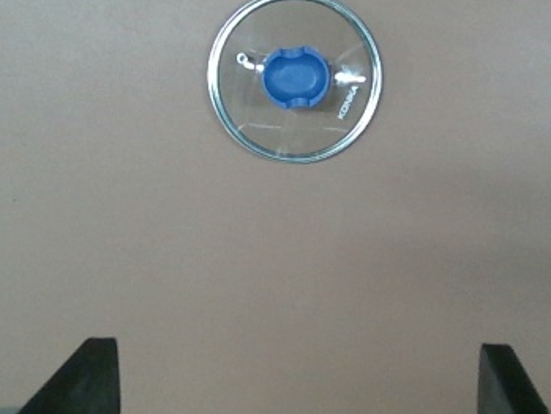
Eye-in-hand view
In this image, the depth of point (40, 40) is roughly 24.1 inches.
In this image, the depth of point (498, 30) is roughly 23.2 inches.
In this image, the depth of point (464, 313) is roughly 25.5 inches.
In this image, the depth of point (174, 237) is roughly 25.4 inches.
